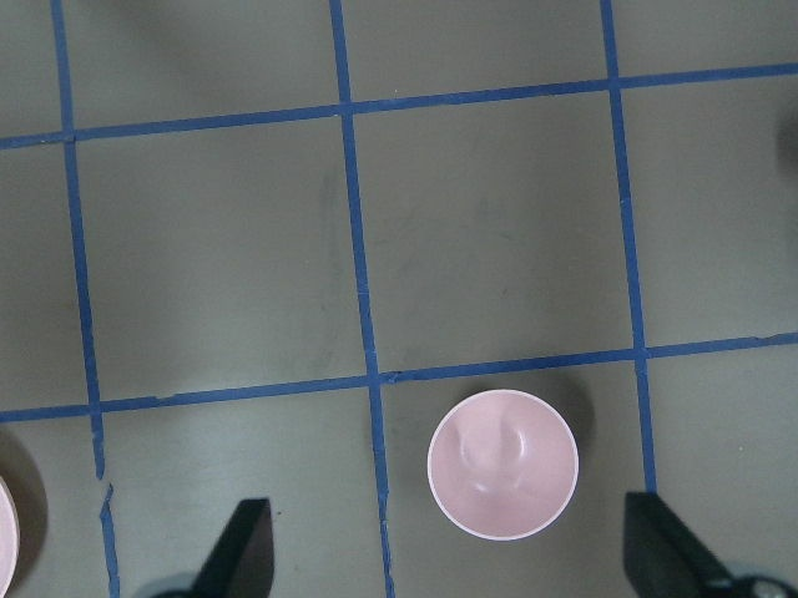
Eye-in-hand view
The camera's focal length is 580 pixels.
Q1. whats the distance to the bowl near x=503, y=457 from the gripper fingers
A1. 36.0 centimeters

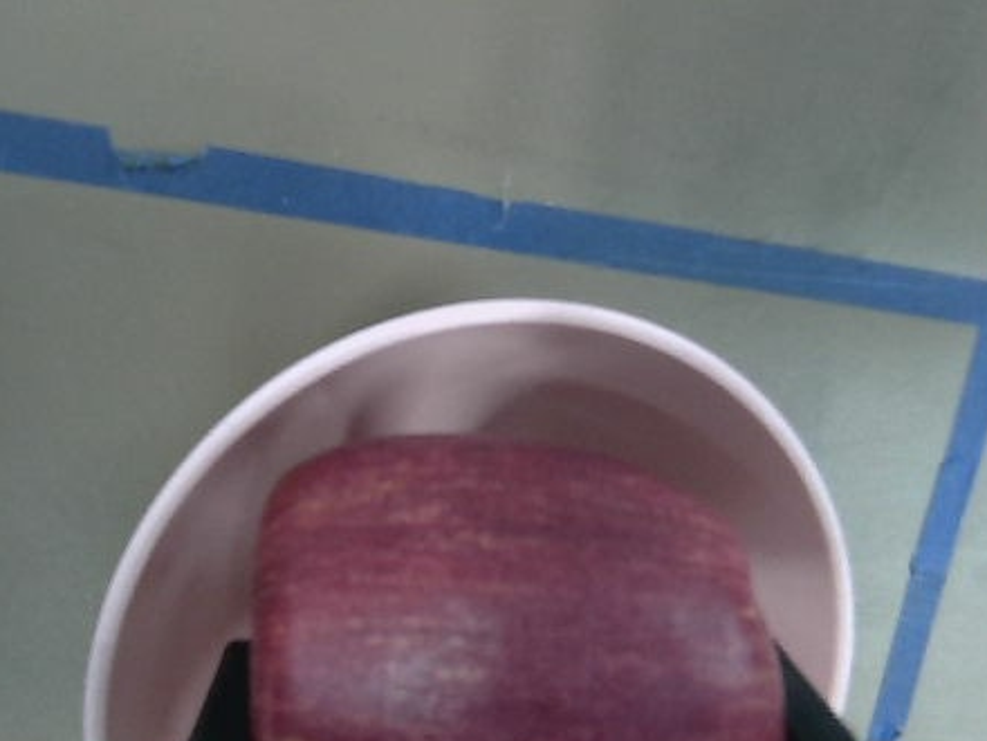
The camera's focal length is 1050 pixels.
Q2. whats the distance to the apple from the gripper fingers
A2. 3.8 centimeters

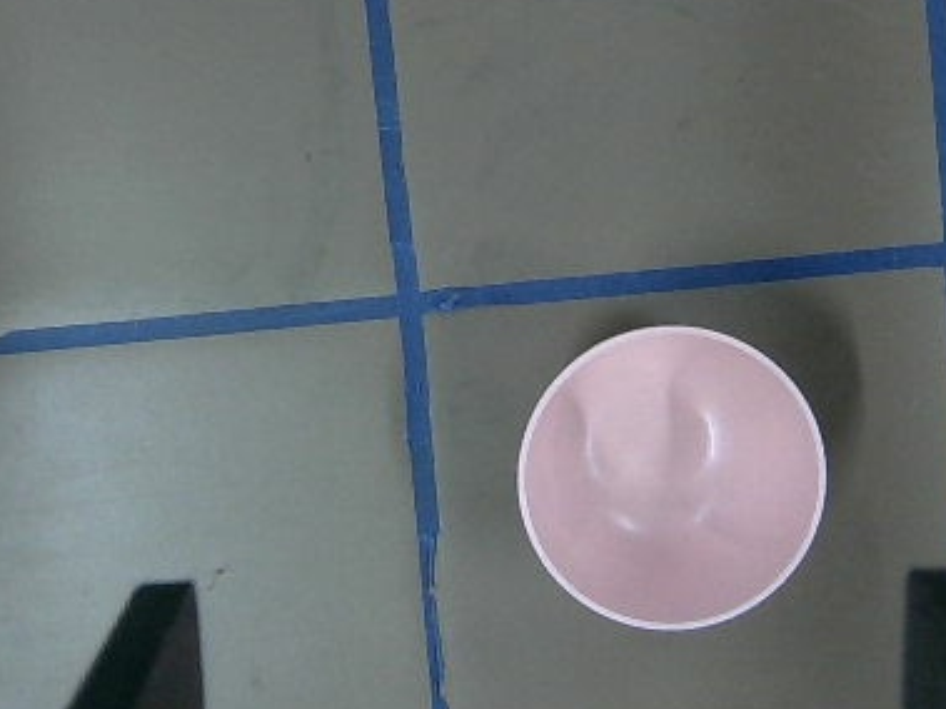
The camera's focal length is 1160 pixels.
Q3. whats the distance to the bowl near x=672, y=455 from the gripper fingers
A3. 34.9 centimeters

